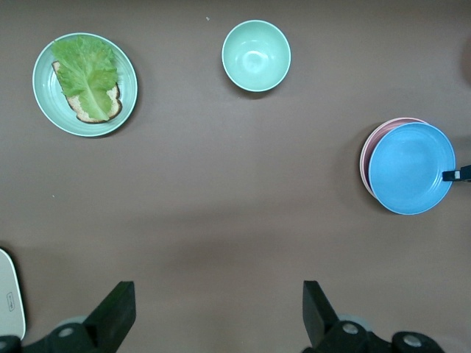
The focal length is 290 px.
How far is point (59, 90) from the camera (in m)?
0.57
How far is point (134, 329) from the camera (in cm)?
65.2
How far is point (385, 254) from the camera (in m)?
0.67
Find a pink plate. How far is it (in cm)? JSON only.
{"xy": [367, 151], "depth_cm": 62.4}
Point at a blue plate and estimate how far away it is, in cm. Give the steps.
Location: (410, 168)
Opposite edges: (379, 201), (445, 135)
Apparent size = sqrt((445 - 379)^2 + (201 - 135)^2) = 93 px
Real size: about 20.0 cm
Depth = focal length * real size / apparent size = 290 * 20.0 / 93 = 62.4 cm
